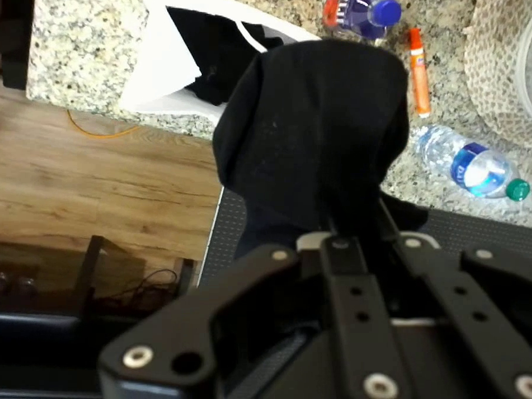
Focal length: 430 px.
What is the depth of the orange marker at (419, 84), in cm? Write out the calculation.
Real span ≈ 12.9 cm
Edges: (413, 28), (424, 117)
Span in pixels = √((424 − 413)² + (117 − 28)²) = 90 px
Depth = focal length × real span ÷ span in pixels = 430 × 12.9 ÷ 90 = 61.6 cm
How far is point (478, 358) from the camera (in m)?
0.077
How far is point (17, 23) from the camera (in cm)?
117.3
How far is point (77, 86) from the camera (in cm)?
65.1
